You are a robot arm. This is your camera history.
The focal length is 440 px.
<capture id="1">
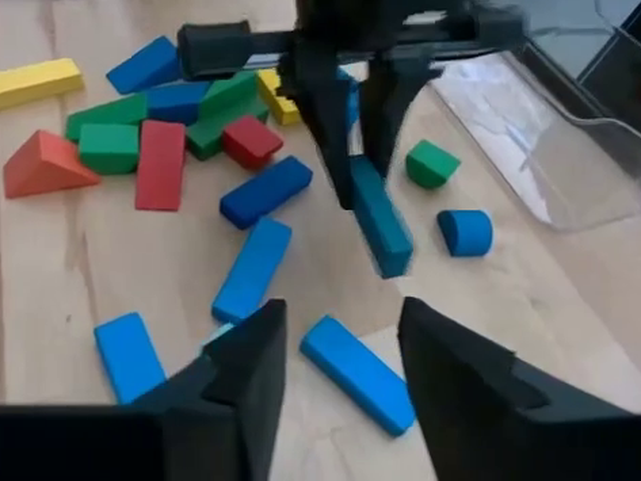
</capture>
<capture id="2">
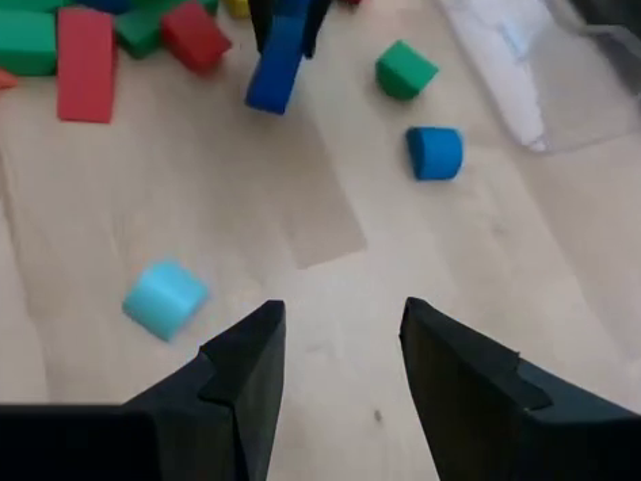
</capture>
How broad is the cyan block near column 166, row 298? 34 mm.
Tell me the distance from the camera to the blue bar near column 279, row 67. 255 mm.
